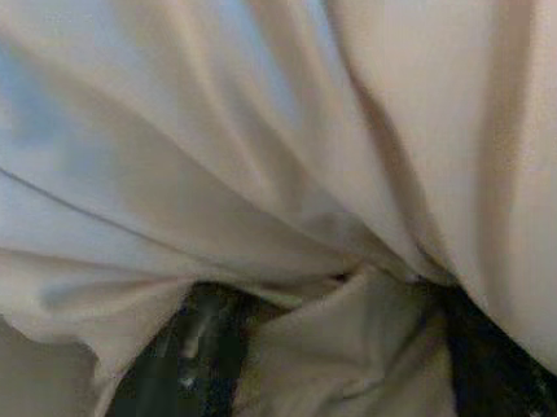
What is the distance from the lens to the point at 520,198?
0.06 meters

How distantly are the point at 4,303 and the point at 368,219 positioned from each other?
65 mm

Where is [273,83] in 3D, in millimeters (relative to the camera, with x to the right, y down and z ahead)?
(-1, -15, 64)

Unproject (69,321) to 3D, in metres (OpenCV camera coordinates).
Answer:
(-0.037, 0.020, 0.093)

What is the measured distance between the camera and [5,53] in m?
0.07

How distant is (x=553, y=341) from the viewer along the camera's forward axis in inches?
2.62

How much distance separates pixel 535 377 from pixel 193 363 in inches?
1.83

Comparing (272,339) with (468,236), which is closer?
(468,236)

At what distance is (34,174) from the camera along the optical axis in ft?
0.25

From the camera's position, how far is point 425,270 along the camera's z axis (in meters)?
0.08

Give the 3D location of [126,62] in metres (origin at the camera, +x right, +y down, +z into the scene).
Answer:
(-0.020, -0.019, 0.067)

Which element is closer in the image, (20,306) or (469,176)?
(469,176)

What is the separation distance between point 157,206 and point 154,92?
0.02 metres

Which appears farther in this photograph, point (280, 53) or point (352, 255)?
point (352, 255)

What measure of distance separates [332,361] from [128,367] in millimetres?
36

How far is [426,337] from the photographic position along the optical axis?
3.90 inches

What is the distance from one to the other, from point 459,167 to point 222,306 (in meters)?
0.04

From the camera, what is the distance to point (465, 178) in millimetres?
63

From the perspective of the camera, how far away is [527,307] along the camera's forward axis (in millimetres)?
66

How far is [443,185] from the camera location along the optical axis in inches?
2.53

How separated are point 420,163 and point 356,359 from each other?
0.05m
